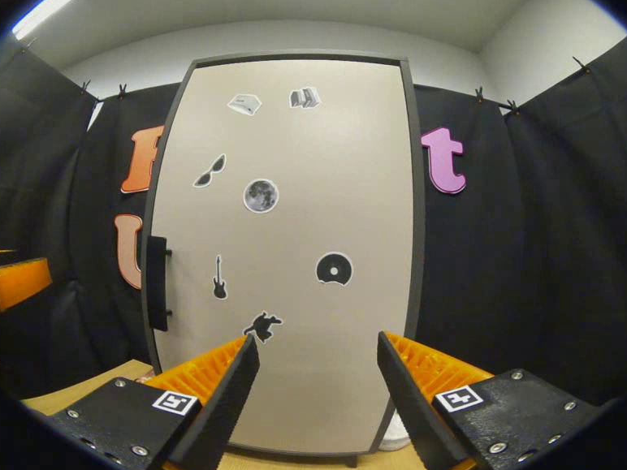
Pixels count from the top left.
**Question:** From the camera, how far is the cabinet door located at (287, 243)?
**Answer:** 33.6cm

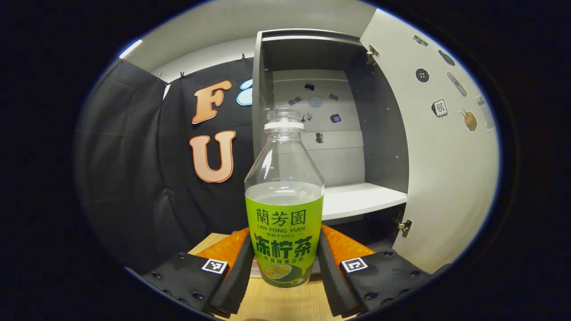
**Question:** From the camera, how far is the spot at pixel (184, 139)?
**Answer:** 71.9cm

